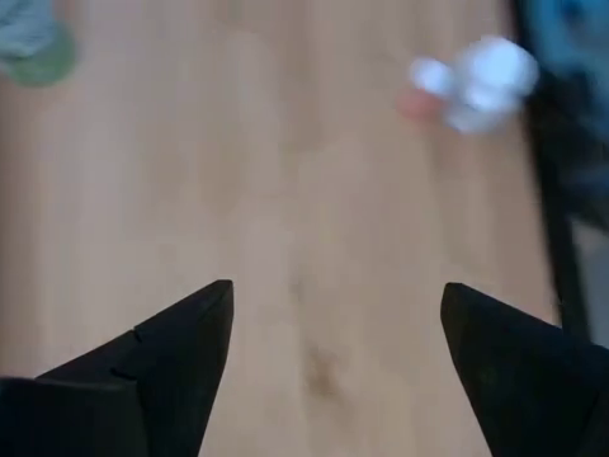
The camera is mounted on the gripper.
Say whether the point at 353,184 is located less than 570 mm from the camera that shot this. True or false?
True
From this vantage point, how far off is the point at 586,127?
359 mm
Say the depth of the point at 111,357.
66 mm
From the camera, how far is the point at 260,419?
367 mm
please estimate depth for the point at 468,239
388 mm
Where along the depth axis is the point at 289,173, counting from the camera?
400 mm
